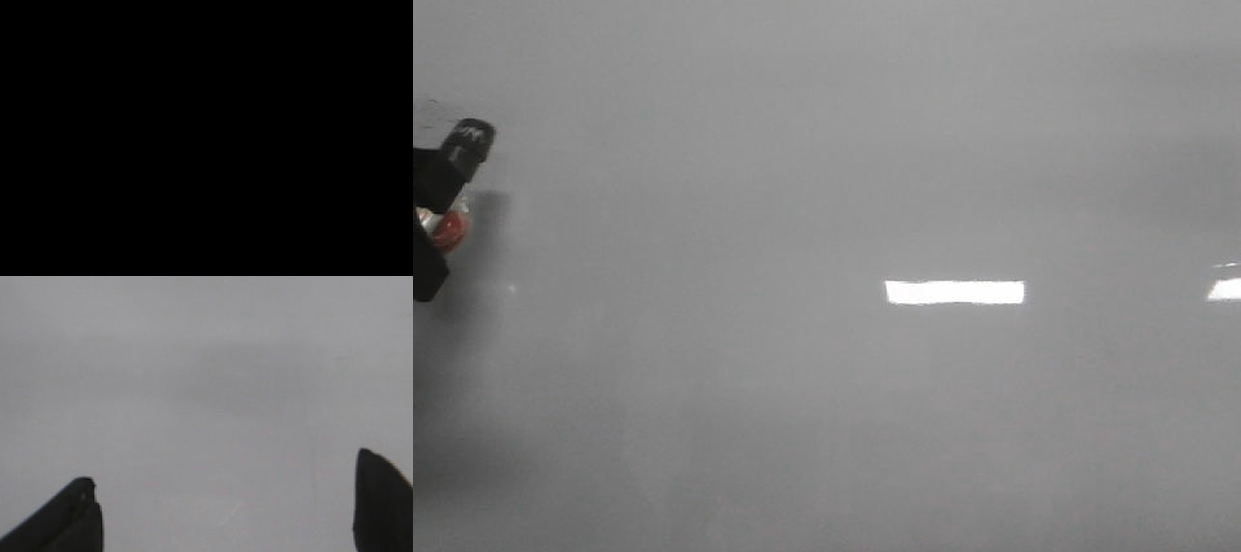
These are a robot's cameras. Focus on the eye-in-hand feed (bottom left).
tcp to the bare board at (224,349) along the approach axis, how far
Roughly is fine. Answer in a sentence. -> Along the gripper's pointing direction, the bare board at (224,349) lies ahead of the fingertips by 9in.
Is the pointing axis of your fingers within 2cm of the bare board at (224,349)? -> no
